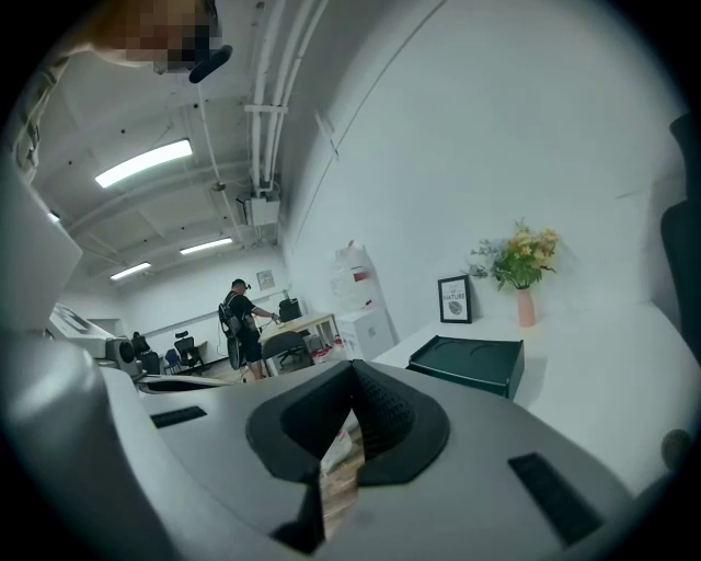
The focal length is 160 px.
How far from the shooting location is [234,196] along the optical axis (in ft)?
8.303

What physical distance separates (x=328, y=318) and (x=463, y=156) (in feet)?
7.027

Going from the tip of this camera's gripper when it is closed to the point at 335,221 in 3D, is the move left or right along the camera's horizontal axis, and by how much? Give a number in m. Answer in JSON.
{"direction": "left", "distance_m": 0.139}

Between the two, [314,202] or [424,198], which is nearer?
[424,198]

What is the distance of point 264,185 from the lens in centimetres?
209.4

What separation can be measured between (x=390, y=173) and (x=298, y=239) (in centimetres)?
233.2

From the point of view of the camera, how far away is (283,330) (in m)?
2.021

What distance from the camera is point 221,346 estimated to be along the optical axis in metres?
3.824

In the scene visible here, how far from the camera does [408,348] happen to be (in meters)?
0.603

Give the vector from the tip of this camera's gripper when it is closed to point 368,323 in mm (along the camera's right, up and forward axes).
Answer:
(124, -254, 991)

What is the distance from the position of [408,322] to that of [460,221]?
0.675 metres

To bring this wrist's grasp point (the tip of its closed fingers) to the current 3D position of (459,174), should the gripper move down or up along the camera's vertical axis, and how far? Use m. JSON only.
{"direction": "up", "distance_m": 0.463}

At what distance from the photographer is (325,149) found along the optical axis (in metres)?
1.304

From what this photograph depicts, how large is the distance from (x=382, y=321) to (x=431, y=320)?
37.7 cm

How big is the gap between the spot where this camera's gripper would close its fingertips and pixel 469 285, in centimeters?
71.1

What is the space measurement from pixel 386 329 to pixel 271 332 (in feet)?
5.441

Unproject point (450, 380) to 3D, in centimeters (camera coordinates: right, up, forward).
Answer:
(21.0, -21.6, 28.7)

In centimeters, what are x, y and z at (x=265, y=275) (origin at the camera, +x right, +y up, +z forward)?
(-259.6, 8.8, 470.3)

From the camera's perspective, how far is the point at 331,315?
223.2 cm

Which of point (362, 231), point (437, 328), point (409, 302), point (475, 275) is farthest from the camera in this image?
point (362, 231)

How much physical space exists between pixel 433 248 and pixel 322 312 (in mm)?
2232

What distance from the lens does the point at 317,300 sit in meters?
2.832

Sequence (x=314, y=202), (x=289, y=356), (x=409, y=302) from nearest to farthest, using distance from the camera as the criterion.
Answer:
(x=409, y=302) → (x=314, y=202) → (x=289, y=356)

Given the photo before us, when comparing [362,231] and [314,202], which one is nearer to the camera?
[362,231]

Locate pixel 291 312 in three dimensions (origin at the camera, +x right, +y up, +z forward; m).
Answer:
(-1.289, -0.747, 3.447)

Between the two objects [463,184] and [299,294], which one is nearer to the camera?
[463,184]

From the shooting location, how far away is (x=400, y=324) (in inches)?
42.81
